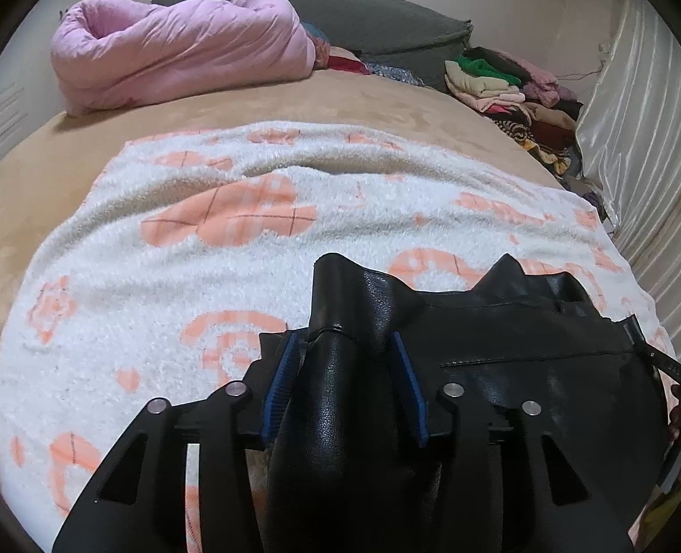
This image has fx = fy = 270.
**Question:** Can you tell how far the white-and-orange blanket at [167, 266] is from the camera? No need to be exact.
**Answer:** About 16 cm.

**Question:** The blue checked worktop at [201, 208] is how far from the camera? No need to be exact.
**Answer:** I can't spot any blue checked worktop.

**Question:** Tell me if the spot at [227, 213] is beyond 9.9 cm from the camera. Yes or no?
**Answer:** Yes.

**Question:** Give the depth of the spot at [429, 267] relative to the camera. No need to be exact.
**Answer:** The spot at [429, 267] sits about 22 cm away.

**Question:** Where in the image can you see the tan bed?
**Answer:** [366, 107]

